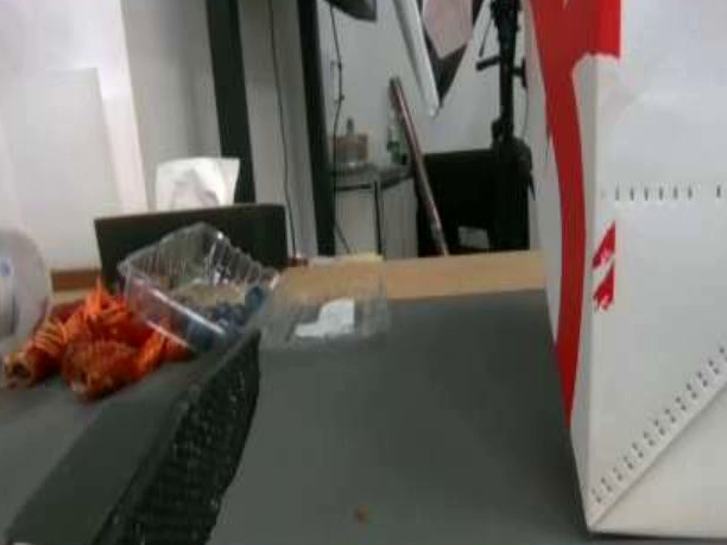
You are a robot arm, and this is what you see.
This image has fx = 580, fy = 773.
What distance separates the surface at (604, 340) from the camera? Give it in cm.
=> Its depth is about 20cm.
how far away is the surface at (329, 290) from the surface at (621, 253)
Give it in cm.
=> Around 54cm.
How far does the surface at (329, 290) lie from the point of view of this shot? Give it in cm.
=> The camera is 71cm from the surface at (329, 290).
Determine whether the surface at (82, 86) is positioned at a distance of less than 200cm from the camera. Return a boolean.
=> true
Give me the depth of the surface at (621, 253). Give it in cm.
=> 19cm, roughly.
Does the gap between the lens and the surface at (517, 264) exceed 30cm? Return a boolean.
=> true
